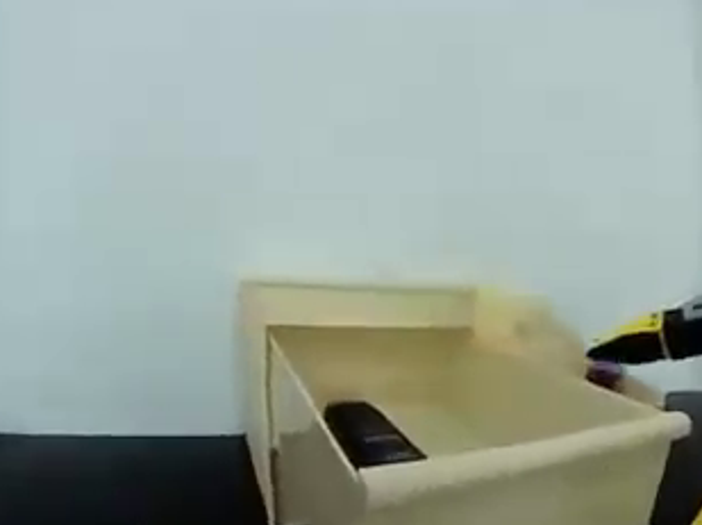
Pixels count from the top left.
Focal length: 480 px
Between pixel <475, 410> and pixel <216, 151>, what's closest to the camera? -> Pixel <475, 410>.
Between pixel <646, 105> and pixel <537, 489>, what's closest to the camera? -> Pixel <537, 489>.
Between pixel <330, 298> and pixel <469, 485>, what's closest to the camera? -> Pixel <469, 485>.
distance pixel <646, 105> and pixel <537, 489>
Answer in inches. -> About 28.4 in.
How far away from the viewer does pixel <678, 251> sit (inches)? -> About 25.2 in.
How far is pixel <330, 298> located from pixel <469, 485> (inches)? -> About 6.7 in.
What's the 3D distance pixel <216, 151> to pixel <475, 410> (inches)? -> About 13.4 in.
